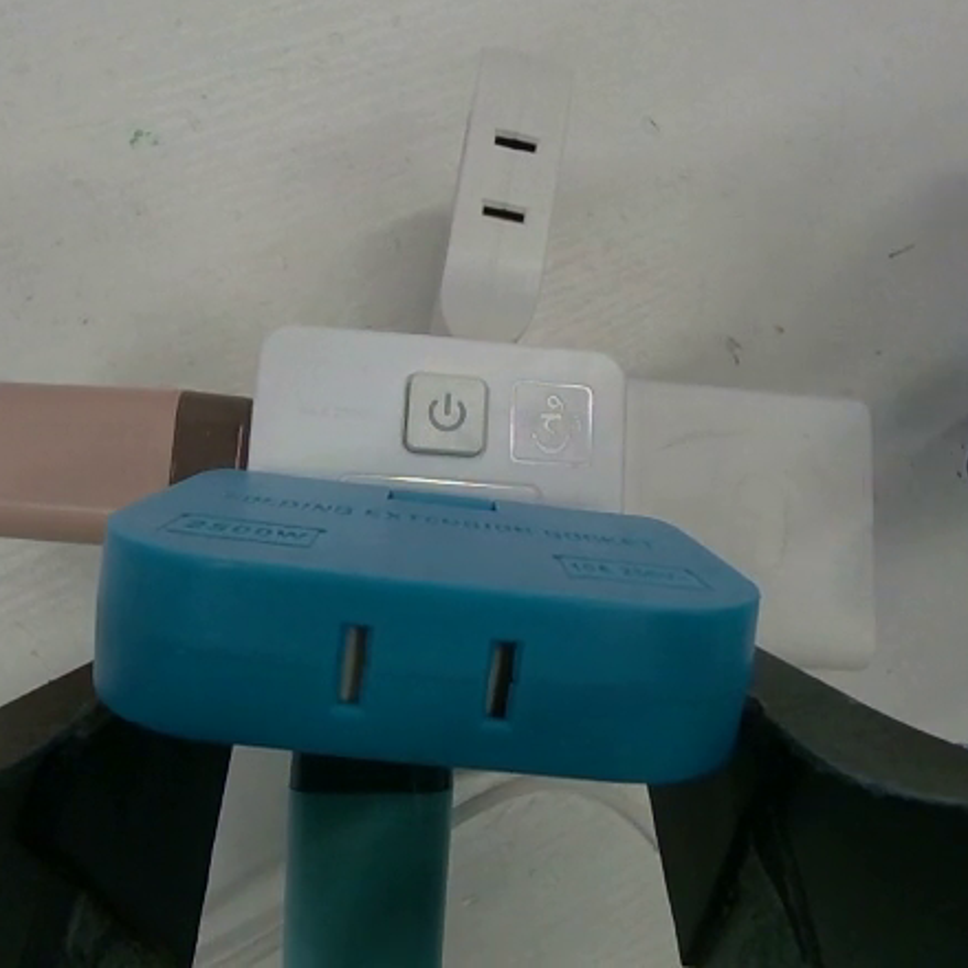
From the fingertips, the distance to the white plug at x=513, y=141 comes to 0.08 metres.
